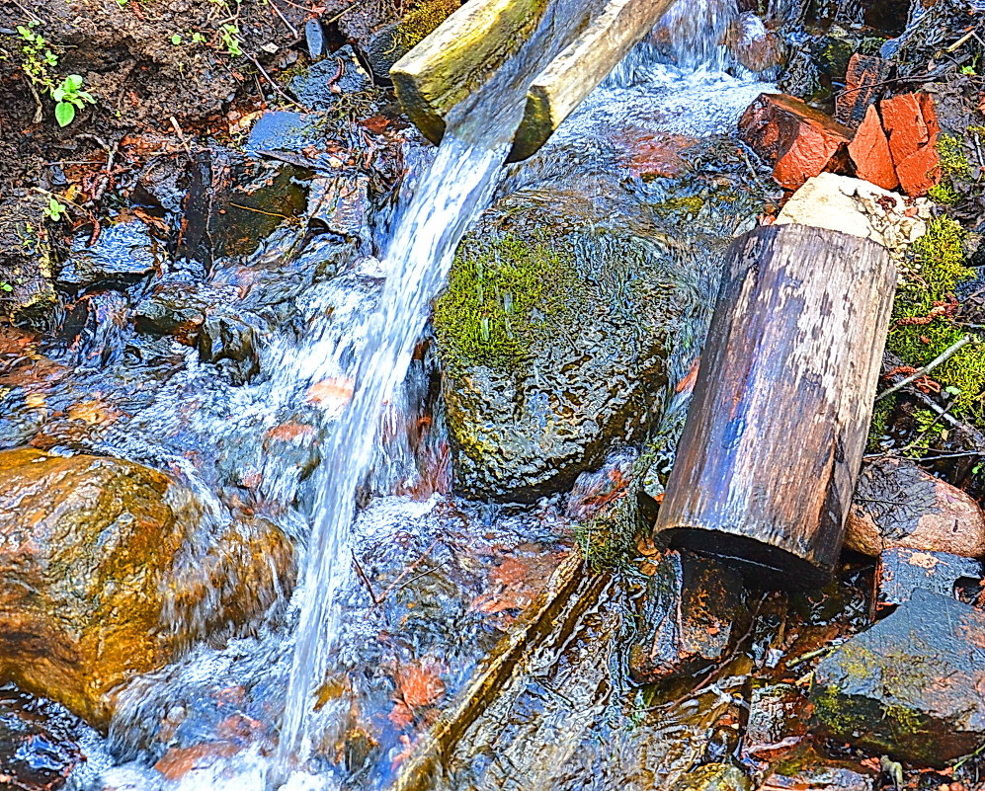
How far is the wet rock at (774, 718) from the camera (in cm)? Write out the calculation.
Opposite edges: (774, 684), (774, 749)
Real span ≈ 22.0 cm
Span in pixels = 749 - 684 = 65 px
Focal length ≈ 760 px
Depth = focal length * real span / span in pixels = 760 * 22.0 / 65 = 257.2 cm
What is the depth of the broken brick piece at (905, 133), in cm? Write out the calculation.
Opposite edges: (886, 99), (898, 165)
Real span ≈ 34.6 cm
Span in pixels = sqrt((898 - 886)^2 + (165 - 99)^2) = 67 px
Depth = focal length * real span / span in pixels = 760 * 34.6 / 67 = 392.5 cm
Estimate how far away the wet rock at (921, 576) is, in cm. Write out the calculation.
Opposite edges: (876, 579), (981, 566)
Real span ≈ 37.0 cm
Span in pixels = sqrt((981 - 876)^2 + (579 - 566)^2) = 106 px
Depth = focal length * real span / span in pixels = 760 * 37.0 / 106 = 265.3 cm
